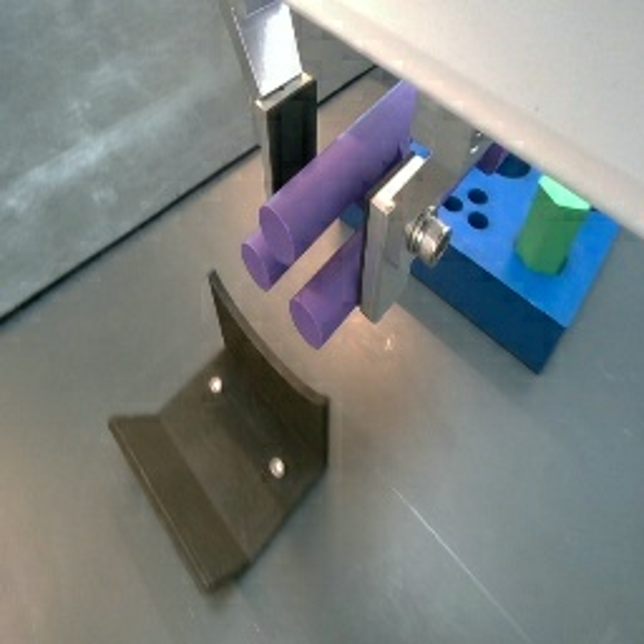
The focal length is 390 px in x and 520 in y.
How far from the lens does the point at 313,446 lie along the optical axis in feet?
0.943

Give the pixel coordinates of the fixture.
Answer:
(227,466)

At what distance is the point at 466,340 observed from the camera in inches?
13.84

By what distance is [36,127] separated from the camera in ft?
1.254

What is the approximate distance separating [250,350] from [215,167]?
0.781ft

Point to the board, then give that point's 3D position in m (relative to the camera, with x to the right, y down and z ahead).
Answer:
(501,290), at (0.154, -0.019, 0.322)

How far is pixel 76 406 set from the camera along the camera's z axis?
326 mm

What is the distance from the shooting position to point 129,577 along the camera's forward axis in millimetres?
264

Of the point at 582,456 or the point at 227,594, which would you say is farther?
the point at 582,456

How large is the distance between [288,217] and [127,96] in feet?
1.292

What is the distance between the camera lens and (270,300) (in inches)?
14.86

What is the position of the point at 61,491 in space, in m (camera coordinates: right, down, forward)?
(-0.190, 0.096, 0.292)

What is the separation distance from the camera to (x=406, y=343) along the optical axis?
35.2 centimetres

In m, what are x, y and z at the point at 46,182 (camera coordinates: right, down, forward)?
(-0.265, -0.103, 0.383)

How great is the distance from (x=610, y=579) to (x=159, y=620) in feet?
0.972

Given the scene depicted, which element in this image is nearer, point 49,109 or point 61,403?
point 61,403

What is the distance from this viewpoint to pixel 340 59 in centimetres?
55.7

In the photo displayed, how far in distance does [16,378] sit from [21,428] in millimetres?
42

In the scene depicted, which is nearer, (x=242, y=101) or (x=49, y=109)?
(x=49, y=109)
